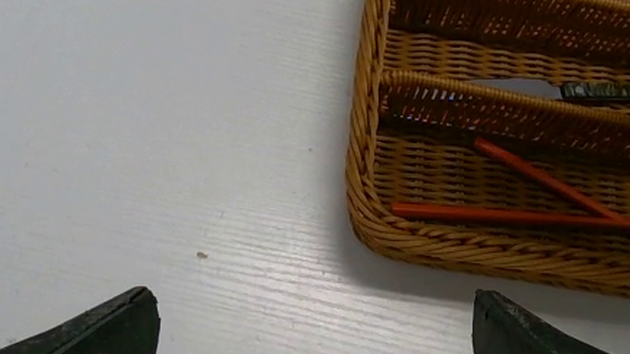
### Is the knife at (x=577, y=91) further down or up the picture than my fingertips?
up

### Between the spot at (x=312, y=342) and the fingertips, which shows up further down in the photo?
the spot at (x=312, y=342)

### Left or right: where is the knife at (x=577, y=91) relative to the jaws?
right

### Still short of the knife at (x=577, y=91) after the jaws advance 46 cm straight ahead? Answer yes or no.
no

